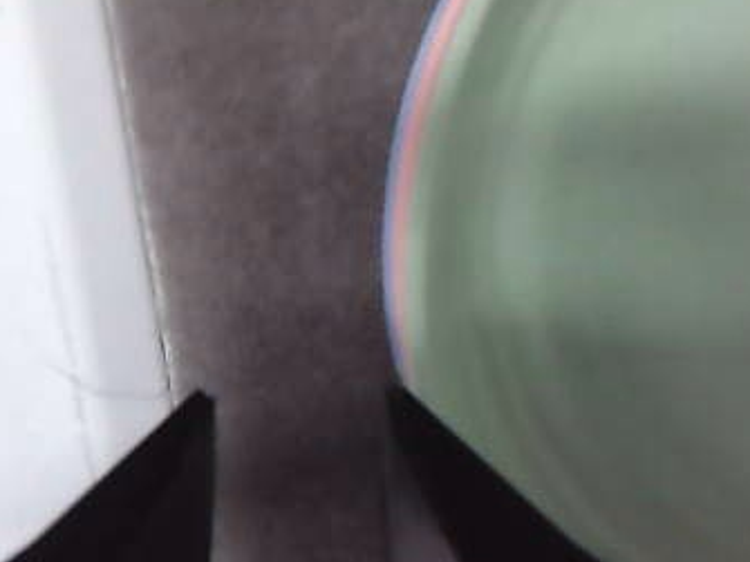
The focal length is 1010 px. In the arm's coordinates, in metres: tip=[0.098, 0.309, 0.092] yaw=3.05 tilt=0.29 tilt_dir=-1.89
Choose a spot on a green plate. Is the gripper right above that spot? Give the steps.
Green plate: pixel (692, 195)
Where the gripper would land: (272, 300)
Gap right in the image ≈ 0.078 m
Gap up in the image ≈ 0.022 m
Image right, in the arm's axes = (cos(yaw), sin(yaw)) = (cos(3.05), sin(3.05)) = (-0.996, 0.091)
Image up, in the arm's axes = (-sin(yaw), cos(yaw)) = (-0.091, -0.996)
Move = gap right × image right + gap up × image up = 0.078 × (-0.996, 0.091) + 0.022 × (-0.091, -0.996) = (-0.080, -0.015) m
New position = tip + move = (0.098, 0.309) + (-0.080, -0.015) = (0.018, 0.294) m
Length of the move = √((-0.080)² + (-0.015)²) = 0.081 m
Lined up (within 0.02 m)? 0.081 ≥ 0.02, so no
